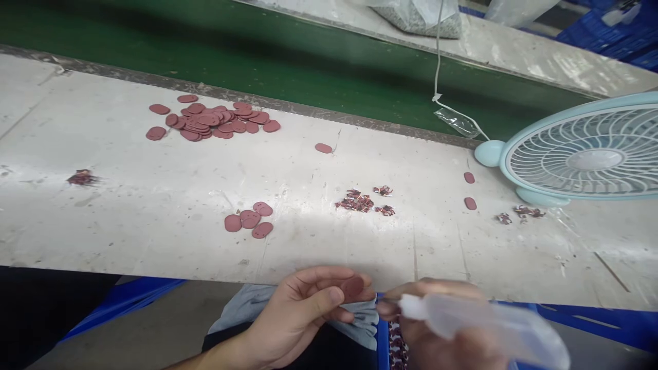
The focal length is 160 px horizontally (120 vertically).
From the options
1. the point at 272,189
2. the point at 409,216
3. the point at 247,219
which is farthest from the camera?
the point at 409,216

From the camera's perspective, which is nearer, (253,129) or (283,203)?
(283,203)

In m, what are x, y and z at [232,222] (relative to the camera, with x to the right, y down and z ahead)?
(-0.145, 0.070, 0.252)

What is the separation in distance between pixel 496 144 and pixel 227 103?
0.562 meters

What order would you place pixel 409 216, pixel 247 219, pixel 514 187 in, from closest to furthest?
1. pixel 247 219
2. pixel 409 216
3. pixel 514 187

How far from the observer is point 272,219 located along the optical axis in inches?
10.47

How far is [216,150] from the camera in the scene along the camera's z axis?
0.288m

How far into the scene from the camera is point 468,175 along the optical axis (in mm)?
363

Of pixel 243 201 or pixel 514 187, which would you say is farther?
pixel 514 187

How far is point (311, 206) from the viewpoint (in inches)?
11.08

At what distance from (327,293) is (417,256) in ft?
0.664

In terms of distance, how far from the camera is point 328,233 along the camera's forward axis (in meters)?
0.271

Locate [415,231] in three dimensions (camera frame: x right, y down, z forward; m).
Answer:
(0.170, 0.106, 0.300)

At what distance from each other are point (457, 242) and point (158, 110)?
0.641 m

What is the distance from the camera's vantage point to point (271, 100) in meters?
0.337

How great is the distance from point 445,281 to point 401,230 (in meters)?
0.156

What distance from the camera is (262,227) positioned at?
257mm

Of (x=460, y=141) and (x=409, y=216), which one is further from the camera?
(x=460, y=141)

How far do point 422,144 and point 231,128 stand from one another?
404 mm

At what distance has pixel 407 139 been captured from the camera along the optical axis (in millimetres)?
366

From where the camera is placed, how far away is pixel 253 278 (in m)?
0.237

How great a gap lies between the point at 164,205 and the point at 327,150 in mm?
299

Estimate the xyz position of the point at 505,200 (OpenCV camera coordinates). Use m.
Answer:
(0.409, 0.035, 0.363)
